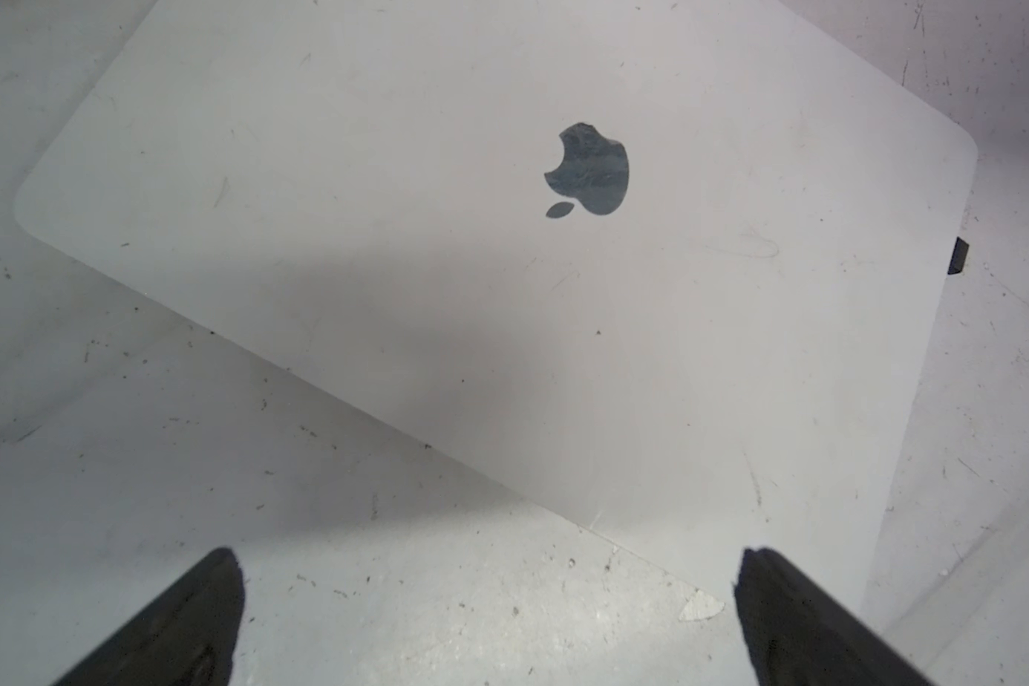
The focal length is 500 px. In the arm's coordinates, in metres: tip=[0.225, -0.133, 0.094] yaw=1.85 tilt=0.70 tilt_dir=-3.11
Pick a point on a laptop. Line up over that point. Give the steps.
Laptop: pixel (493, 280)
Spot straight below the gripper: (455, 504)
Offset right in the image ~ 0.010 m
Offset up in the image ~ 0.069 m
Image right, in the arm's axes = (cos(yaw), sin(yaw)) = (cos(1.85), sin(1.85)) = (-0.276, 0.961)
Image up, in the arm's axes = (-sin(yaw), cos(yaw)) = (-0.961, -0.276)
Move = offset right * image right + offset up * image up = 0.010 * (-0.276, 0.961) + 0.069 * (-0.961, -0.276) = (-0.069, -0.009) m
Goal = tip + move = (0.225, -0.133) + (-0.069, -0.009) = (0.156, -0.142) m
Length of the move = sqrt((-0.069)**2 + (-0.009)**2) = 0.070 m
Lined up before moving (within 0.02 m)? 0.070 >= 0.02, so no
